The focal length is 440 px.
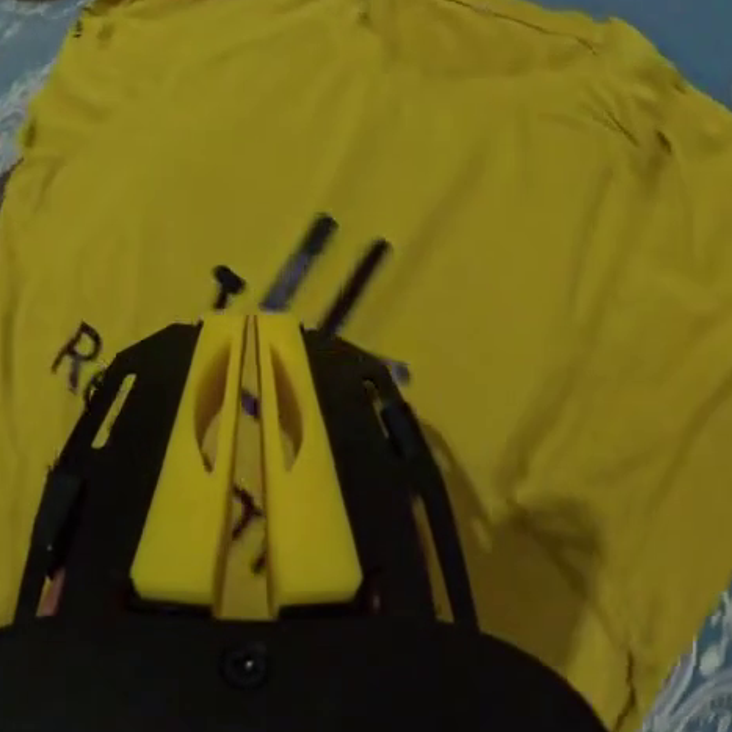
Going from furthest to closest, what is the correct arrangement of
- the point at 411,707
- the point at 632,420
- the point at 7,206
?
the point at 7,206 → the point at 632,420 → the point at 411,707

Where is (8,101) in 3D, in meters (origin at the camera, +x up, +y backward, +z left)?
(0.395, -0.425, 0.503)

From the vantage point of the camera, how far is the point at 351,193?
29.4 cm

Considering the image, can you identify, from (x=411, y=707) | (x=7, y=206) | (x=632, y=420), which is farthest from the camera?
(x=7, y=206)

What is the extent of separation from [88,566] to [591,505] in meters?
0.252

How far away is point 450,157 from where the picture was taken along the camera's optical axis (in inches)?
11.41

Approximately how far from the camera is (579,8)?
1.015 ft

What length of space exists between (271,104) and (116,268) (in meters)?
0.190

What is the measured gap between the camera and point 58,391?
0.292 metres

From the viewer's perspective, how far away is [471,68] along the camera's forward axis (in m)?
0.306

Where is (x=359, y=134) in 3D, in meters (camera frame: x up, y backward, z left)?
(0.170, -0.303, -0.002)

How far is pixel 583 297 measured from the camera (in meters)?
0.258

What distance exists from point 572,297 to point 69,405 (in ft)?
1.187

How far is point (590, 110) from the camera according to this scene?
282 mm

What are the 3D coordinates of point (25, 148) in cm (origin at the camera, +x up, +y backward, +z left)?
(25.2, -35.9, 37.5)

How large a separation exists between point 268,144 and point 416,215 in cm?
13.2

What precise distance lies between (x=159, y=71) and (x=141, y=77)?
21 mm

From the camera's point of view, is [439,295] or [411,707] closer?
[411,707]

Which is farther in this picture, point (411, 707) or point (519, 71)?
point (519, 71)

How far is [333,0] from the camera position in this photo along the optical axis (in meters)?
0.335

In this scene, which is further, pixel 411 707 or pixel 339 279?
pixel 339 279

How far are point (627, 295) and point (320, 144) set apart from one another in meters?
0.235

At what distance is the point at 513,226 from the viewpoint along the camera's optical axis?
27.4 cm
